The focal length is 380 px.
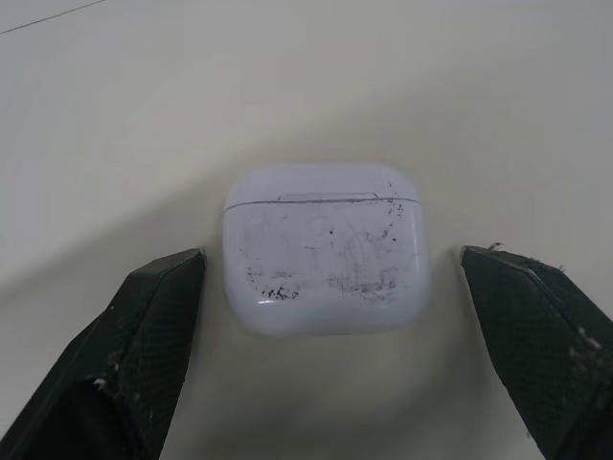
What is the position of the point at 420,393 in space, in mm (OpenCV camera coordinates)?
(28, 40, 91)

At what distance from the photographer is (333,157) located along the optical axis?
110 mm

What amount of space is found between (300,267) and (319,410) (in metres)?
0.035

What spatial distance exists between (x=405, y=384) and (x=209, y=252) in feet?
0.196

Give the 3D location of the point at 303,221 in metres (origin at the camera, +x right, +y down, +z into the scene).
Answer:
(0.000, -0.001, 0.085)

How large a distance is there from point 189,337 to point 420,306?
2.03 inches

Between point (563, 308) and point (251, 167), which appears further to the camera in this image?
point (251, 167)

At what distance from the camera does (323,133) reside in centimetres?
11.3

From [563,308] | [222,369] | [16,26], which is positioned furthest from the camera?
[16,26]

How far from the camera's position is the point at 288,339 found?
3.62 inches

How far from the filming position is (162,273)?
7.3cm

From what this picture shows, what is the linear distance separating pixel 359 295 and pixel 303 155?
0.154ft

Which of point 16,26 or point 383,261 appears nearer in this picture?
point 383,261

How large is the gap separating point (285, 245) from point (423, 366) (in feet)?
0.152

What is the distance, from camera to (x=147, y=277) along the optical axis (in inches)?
2.86

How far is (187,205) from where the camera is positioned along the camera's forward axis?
10.4 centimetres

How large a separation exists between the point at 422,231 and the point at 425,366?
0.111ft

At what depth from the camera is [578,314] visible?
0.062m

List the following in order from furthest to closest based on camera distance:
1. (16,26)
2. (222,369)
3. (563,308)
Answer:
(16,26) > (222,369) > (563,308)

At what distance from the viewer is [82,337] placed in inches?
2.40

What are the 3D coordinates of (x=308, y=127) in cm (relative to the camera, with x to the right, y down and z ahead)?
(0.1, -3.0, 11.4)

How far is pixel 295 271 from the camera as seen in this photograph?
8.3 centimetres

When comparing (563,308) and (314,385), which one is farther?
(314,385)
